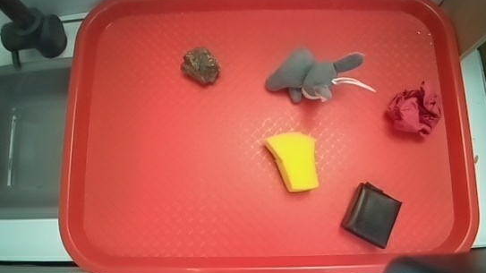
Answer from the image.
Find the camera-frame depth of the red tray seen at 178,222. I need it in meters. 0.283 m.
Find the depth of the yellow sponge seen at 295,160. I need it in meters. 0.260 m.
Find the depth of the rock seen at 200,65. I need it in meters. 0.284 m.
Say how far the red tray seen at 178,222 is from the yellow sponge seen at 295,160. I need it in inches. 5.0 in.
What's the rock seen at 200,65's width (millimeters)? 37 mm.
